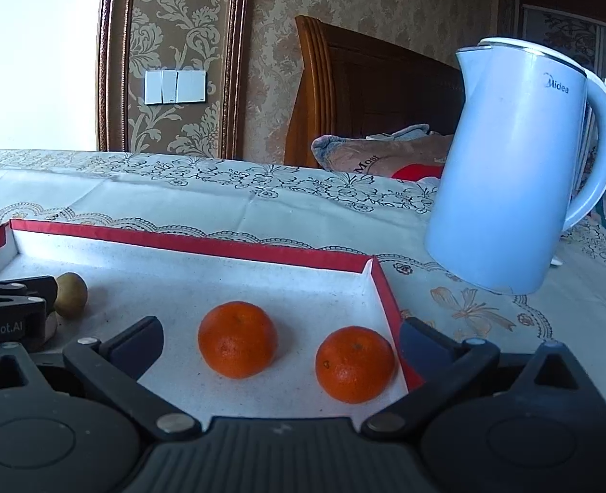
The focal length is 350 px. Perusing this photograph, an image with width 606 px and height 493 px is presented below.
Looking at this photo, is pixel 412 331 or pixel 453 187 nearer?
pixel 412 331

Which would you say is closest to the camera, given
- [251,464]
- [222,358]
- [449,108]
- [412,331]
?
[251,464]

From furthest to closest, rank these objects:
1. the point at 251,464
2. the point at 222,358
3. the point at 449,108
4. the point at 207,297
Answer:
the point at 449,108 → the point at 207,297 → the point at 222,358 → the point at 251,464

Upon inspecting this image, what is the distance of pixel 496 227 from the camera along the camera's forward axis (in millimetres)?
295

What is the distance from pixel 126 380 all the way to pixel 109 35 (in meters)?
0.886

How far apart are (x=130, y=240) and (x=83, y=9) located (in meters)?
0.758

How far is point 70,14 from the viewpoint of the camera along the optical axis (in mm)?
584

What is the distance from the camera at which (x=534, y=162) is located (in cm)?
26.4

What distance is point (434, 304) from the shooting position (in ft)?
0.901

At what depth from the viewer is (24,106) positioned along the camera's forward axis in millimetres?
632

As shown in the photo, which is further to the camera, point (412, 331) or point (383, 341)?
point (383, 341)

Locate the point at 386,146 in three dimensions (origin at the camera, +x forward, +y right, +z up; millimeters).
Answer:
(1130, 277, 325)

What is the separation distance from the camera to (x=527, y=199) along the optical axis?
27.6 centimetres

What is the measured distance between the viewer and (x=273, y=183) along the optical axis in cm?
48.7

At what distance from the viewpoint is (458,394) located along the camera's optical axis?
68 millimetres

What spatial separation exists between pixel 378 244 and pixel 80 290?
274mm

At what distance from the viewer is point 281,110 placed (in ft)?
3.775

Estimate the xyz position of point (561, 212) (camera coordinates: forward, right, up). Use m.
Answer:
(0.281, 0.251, 0.030)

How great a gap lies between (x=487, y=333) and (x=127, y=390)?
0.849ft

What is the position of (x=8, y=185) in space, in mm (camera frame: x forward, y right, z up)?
(381, -419, 83)

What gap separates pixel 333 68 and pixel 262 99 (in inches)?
10.47

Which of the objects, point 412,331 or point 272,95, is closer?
point 412,331

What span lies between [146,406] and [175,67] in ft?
3.105
